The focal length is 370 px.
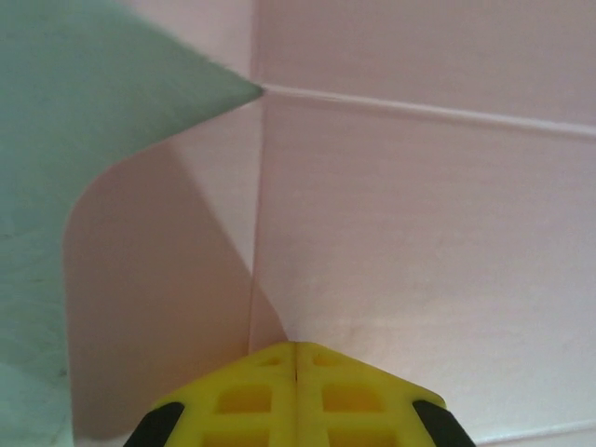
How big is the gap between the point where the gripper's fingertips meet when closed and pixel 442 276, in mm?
46

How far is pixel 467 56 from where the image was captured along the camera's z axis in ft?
0.277

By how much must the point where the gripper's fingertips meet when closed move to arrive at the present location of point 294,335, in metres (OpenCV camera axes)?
(0.000, -0.007, 0.001)

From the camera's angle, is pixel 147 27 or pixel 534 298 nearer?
pixel 147 27

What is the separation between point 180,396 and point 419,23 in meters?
0.090

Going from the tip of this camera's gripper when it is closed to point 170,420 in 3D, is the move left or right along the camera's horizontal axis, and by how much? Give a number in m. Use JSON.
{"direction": "left", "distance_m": 0.020}

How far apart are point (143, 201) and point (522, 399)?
0.437 feet

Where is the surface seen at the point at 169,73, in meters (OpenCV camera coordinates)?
(-0.024, -0.029, 0.071)

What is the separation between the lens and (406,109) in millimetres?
84

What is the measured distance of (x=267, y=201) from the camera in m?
0.083

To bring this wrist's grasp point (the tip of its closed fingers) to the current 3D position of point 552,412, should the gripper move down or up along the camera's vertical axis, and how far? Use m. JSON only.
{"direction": "down", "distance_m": 0.031}

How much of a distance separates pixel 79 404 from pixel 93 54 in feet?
0.250

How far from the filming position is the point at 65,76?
67 millimetres

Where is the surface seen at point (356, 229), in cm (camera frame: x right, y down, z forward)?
(1.6, 0.1, 9.0)

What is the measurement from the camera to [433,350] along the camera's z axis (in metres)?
0.106

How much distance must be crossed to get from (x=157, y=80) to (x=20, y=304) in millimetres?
54

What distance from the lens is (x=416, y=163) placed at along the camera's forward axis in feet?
0.292

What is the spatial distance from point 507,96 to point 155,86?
83 millimetres

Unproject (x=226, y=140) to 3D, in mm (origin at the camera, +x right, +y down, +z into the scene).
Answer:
(-14, -18, 77)

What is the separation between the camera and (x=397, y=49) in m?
0.080

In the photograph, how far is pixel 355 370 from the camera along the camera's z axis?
0.074m

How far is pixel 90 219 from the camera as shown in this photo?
7.4 cm

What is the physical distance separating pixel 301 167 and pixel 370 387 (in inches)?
1.87

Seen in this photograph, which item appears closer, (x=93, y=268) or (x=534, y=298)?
(x=93, y=268)

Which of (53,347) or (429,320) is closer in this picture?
(53,347)
